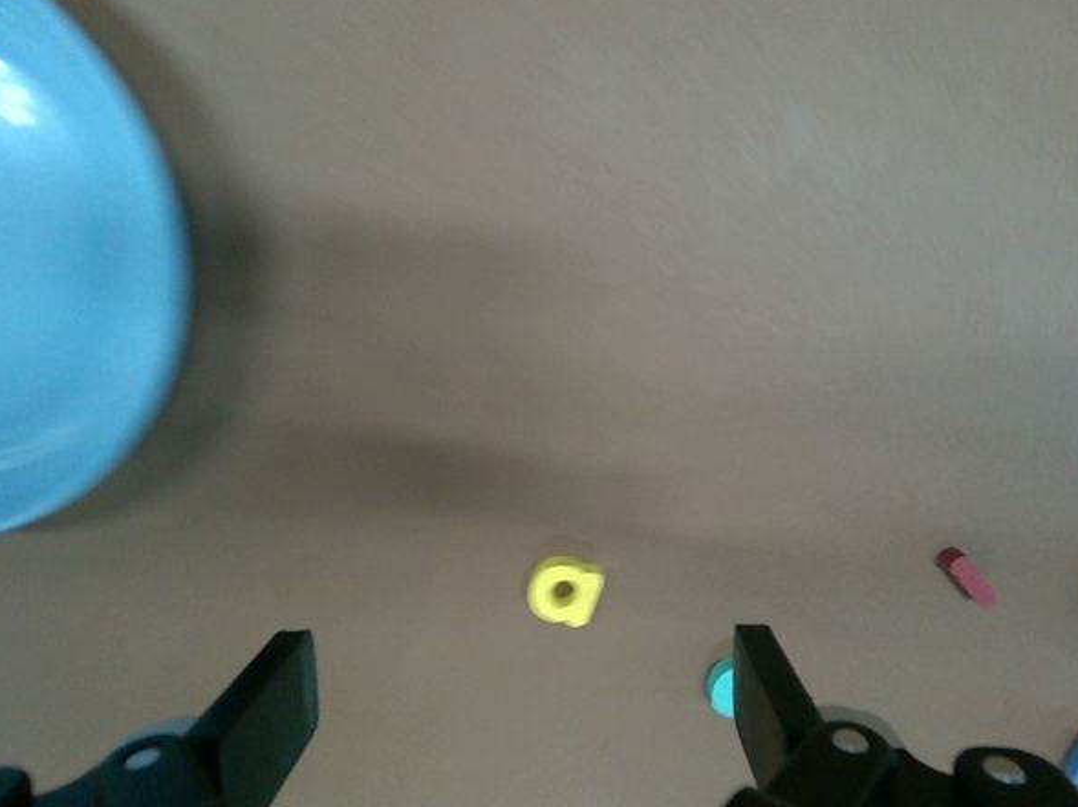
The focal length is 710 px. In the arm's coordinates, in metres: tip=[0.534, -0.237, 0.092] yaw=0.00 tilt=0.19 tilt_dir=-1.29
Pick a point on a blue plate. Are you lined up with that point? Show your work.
Blue plate: pixel (85, 247)
Going straight down, the gripper lands at: (530, 468)
Offset right in the image ≈ -0.143 m
Offset up in the image ≈ 0.086 m
Image right, in the arm's axes = (cos(yaw), sin(yaw)) = (cos(0.00), sin(0.00)) = (1.000, 0.000)
Image up, in the arm's axes = (-sin(yaw), cos(yaw)) = (0.000, 1.000)
Move = offset right * image right + offset up * image up = -0.143 * (1.000, 0.000) + 0.086 * (0.000, 1.000) = (-0.143, 0.086) m
New position = tip + move = (0.534, -0.237) + (-0.143, 0.086) = (0.391, -0.151) m
Length of the move = sqrt((-0.143)^2 + 0.086^2) = 0.167 m
Lined up (within 0.02 m)? 0.167 >= 0.02, so no
